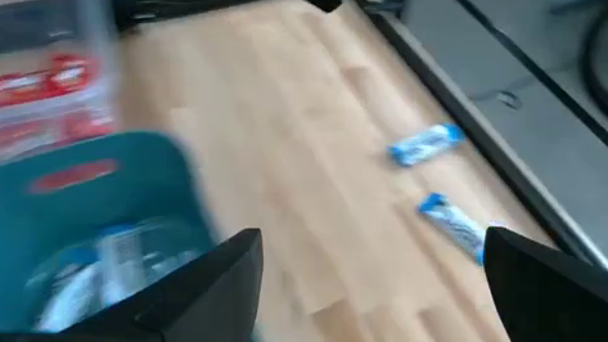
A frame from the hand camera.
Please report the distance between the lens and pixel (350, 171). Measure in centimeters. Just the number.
48.7

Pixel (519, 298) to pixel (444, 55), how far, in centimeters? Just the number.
205.5

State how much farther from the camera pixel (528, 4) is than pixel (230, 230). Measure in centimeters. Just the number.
179.4

